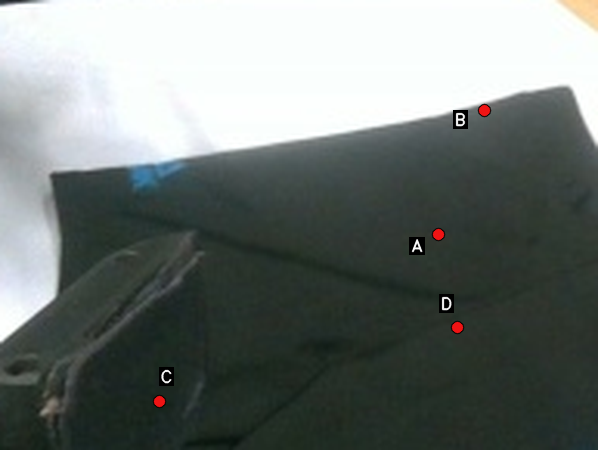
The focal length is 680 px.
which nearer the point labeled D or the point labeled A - The point labeled D
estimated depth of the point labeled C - 3.2 in
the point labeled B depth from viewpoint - 16.9 in
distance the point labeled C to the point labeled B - 15.2 in
